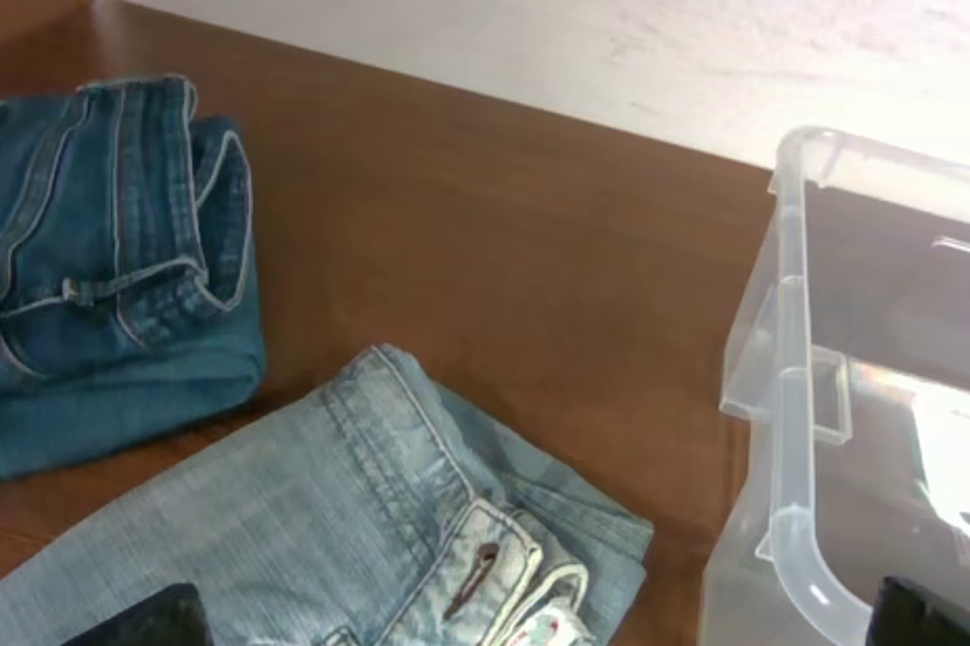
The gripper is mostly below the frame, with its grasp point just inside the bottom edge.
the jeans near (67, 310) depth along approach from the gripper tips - 20.7cm
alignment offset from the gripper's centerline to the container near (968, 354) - 26.0cm to the right; 9.7cm down
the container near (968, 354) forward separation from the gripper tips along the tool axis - 30.8cm
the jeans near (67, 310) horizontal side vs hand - Left
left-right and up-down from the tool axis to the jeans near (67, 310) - 20.9cm to the left; 3.1cm down
